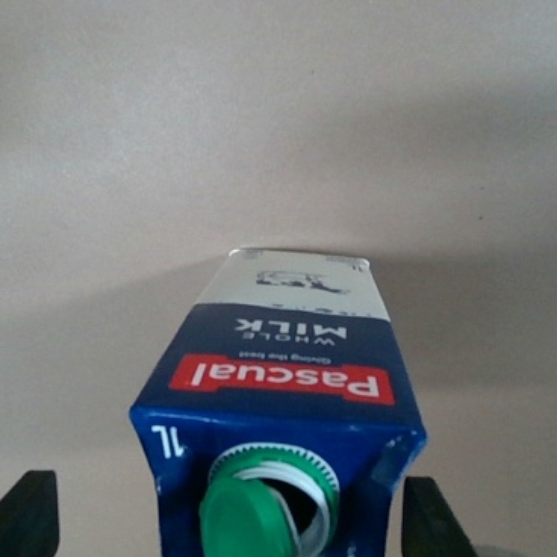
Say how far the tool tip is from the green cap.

4.3cm from the fingertips.

